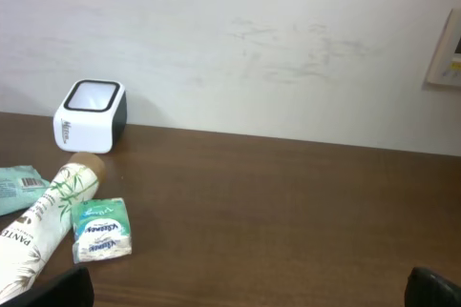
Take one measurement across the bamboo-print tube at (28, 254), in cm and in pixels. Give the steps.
Actual size ≈ 5.2 cm
Opposite edges: (4, 228), (42, 270)
Size in the image = √((42 − 4)² + (270 − 228)²) = 57 px
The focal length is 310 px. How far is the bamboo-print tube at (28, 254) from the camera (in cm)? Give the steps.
Depth = focal length × actual size ÷ size in the image = 310 × 5.2 ÷ 57 = 28.3 cm
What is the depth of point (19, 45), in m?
0.555
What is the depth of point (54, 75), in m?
0.580
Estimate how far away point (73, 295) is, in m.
0.086
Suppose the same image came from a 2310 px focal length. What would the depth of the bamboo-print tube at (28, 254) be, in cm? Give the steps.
Depth = focal length × actual size ÷ size in the image = 2310 × 5.2 ÷ 57 = 210.7 cm
